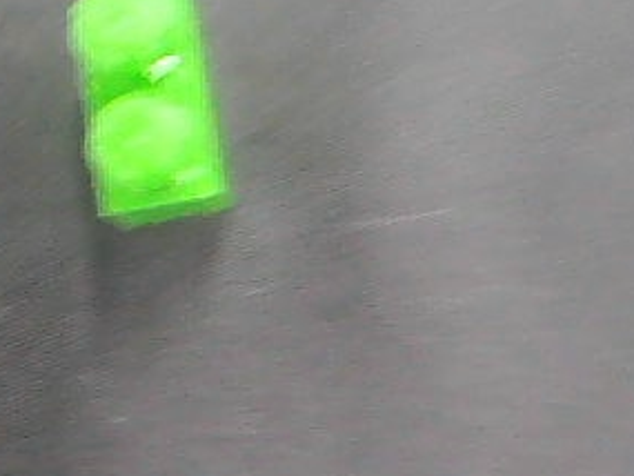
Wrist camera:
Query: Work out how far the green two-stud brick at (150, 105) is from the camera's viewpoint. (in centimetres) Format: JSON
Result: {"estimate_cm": 29.9}
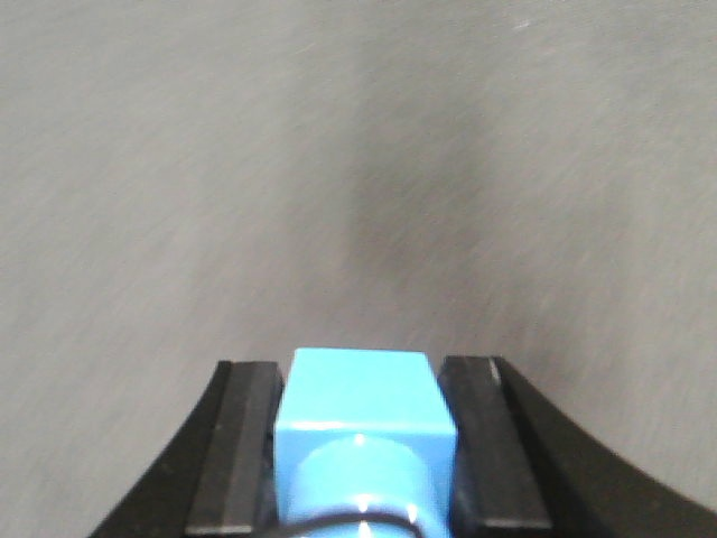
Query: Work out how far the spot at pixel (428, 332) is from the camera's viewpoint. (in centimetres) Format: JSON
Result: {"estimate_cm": 22.8}
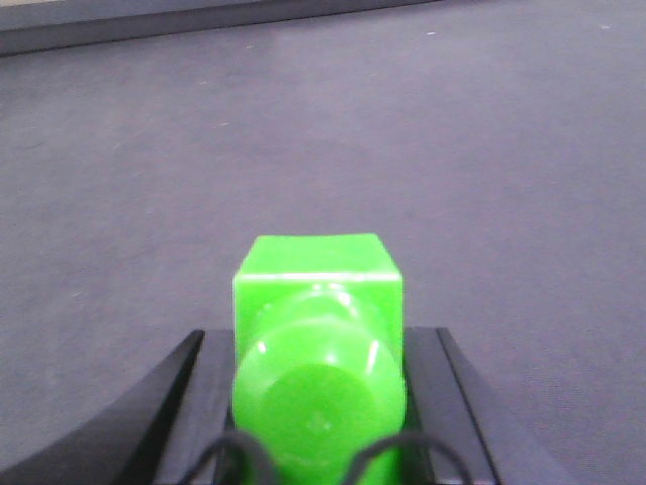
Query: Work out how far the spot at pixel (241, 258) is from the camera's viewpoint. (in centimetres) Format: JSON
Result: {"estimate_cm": 53.6}
